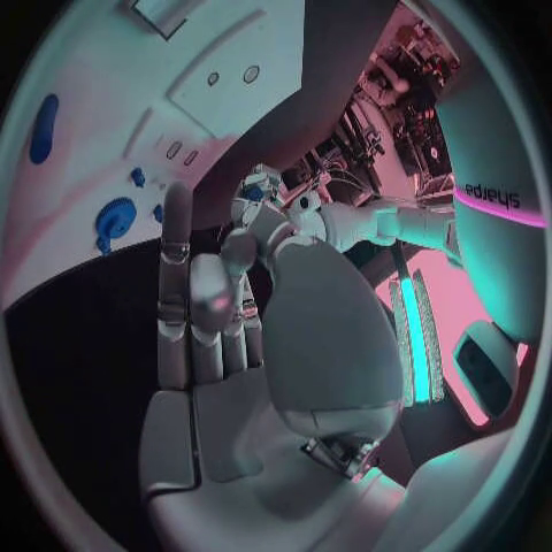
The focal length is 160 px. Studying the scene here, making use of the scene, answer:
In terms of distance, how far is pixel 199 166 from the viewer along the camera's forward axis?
0.220 meters

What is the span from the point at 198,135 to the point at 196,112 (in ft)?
0.119

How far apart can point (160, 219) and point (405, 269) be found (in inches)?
29.19

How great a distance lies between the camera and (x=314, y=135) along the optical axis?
0.439 m

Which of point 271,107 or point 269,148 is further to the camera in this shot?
point 269,148

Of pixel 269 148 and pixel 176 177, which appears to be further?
pixel 269 148

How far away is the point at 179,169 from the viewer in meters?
0.187

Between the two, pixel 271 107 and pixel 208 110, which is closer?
pixel 208 110

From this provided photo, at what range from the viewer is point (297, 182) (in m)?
1.503

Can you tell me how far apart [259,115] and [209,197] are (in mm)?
211

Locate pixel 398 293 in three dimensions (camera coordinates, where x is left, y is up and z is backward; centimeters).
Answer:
(-47.1, -5.2, -46.4)

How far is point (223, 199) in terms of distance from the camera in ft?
1.437

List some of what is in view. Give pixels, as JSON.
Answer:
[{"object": "blue gear", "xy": [113, 217]}]

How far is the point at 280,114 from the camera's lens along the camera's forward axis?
0.789 feet

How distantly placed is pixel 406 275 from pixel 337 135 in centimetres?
53.1

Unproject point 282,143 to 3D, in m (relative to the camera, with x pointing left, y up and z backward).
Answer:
(-0.029, 0.292, -0.365)

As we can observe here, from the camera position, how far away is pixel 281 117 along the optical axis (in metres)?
0.254

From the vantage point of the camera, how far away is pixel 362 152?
1.551ft
